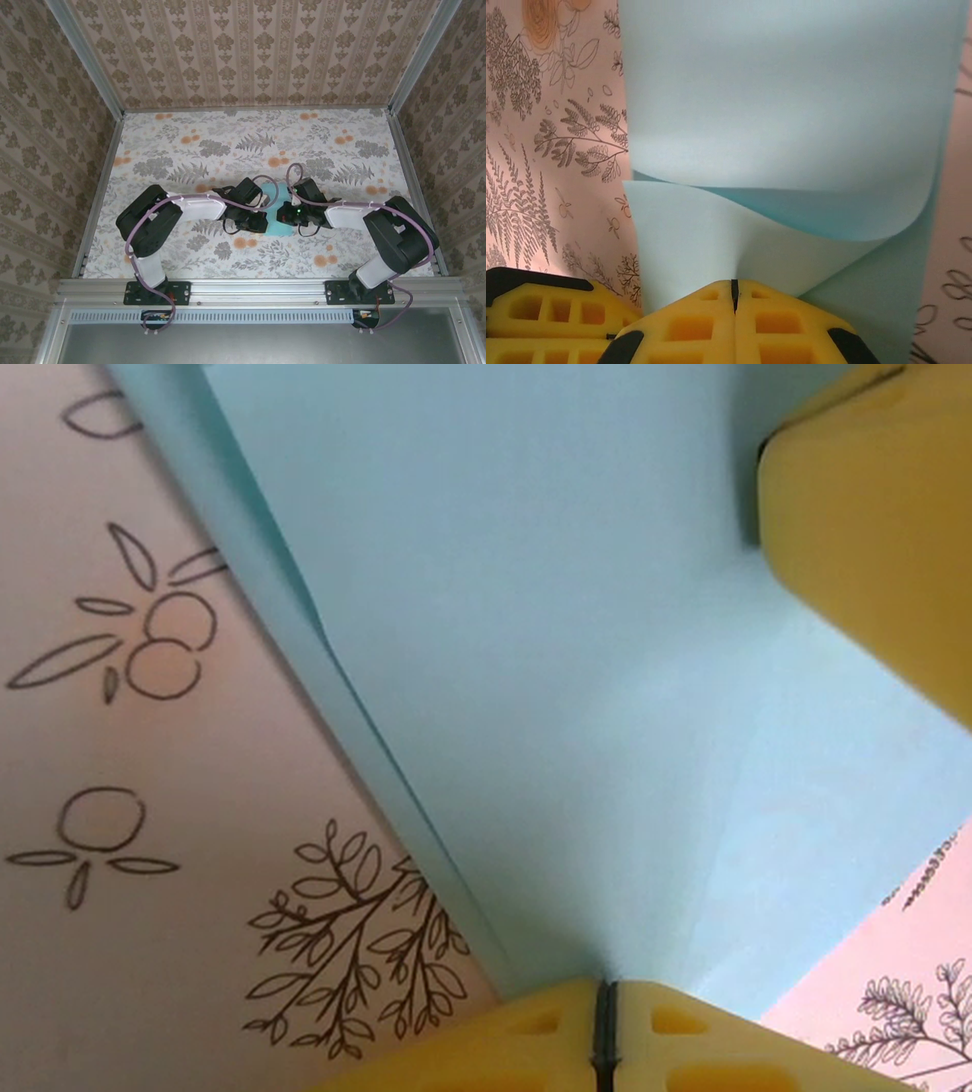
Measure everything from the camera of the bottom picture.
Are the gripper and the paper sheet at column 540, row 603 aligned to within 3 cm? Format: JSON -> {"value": false}
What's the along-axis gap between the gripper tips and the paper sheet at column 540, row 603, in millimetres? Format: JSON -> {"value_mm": 6}
